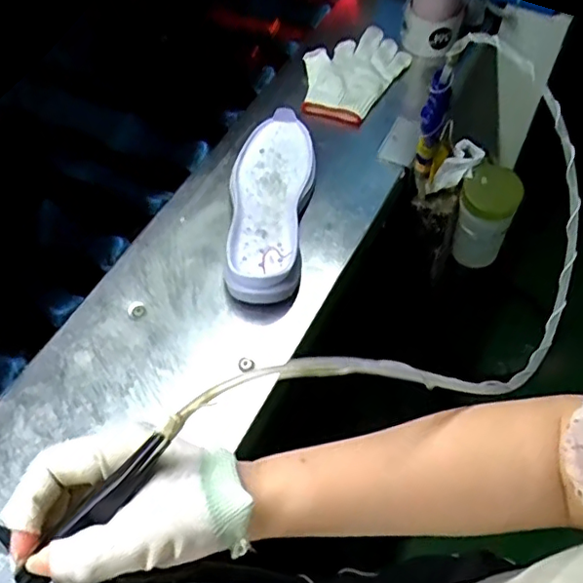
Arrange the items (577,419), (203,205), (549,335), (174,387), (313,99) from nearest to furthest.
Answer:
(577,419) < (549,335) < (174,387) < (203,205) < (313,99)

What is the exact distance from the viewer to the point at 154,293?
2.155 ft

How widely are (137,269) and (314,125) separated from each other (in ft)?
0.95

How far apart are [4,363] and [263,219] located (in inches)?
12.85

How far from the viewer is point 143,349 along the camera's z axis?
61.9cm

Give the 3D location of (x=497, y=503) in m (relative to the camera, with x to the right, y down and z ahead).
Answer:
(0.118, 0.122, 0.343)

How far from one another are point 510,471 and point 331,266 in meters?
0.36

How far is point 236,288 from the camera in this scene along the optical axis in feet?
2.06

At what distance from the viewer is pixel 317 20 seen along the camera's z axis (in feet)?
3.16

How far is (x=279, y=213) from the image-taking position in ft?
2.25

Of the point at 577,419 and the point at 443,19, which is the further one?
the point at 443,19

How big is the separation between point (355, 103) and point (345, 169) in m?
0.10

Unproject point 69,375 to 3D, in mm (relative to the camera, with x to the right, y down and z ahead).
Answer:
(-223, 85, 602)

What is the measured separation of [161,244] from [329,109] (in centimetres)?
29.0

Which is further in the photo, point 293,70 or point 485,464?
point 293,70

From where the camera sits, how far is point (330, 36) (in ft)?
3.02

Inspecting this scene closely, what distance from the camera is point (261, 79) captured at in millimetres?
920

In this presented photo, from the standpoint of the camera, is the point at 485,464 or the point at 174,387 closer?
the point at 485,464

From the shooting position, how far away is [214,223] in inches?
27.75

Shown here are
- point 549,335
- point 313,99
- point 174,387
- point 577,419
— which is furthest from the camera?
point 313,99

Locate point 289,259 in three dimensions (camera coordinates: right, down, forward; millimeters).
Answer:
(-3, -34, 642)

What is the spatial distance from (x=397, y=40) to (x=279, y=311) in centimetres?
51.3

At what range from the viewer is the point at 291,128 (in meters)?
0.75
